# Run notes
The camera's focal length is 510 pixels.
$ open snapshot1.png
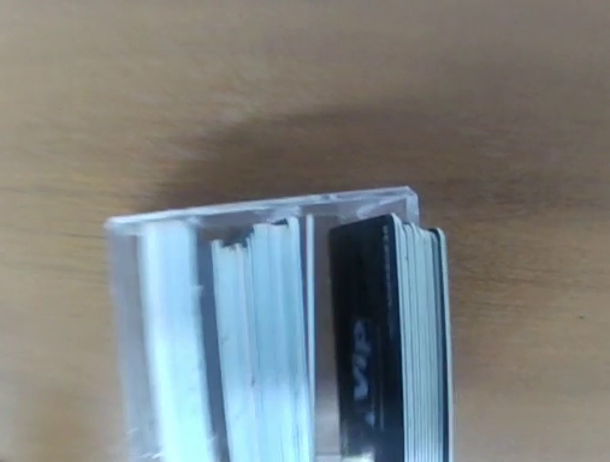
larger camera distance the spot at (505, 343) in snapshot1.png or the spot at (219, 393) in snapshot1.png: the spot at (505, 343) in snapshot1.png
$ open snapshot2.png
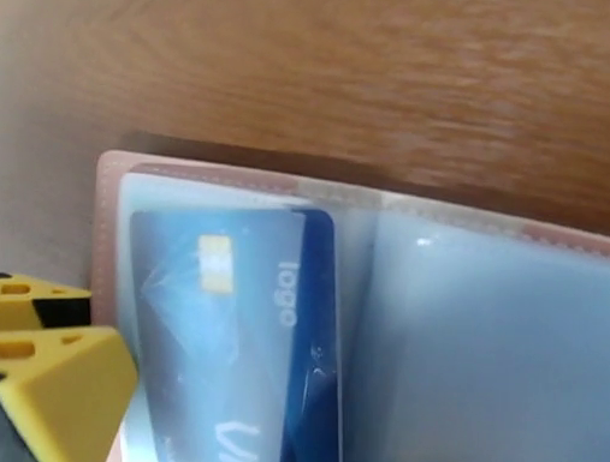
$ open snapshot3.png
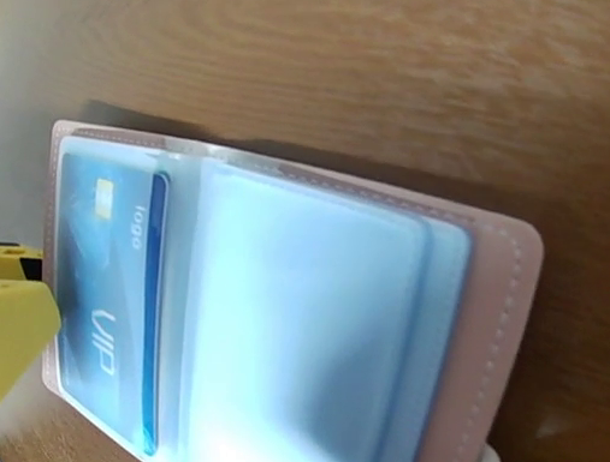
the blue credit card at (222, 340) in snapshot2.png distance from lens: 104 mm
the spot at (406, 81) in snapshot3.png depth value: 95 mm
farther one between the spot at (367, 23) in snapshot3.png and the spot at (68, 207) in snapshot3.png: the spot at (68, 207) in snapshot3.png
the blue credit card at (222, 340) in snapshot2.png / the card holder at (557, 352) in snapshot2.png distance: 66 mm
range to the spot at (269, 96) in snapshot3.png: 115 mm
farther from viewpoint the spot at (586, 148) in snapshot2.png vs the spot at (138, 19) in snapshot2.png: the spot at (138, 19) in snapshot2.png
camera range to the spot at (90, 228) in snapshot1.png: 217 mm
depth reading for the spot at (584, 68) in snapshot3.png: 74 mm
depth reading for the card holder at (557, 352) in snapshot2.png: 77 mm
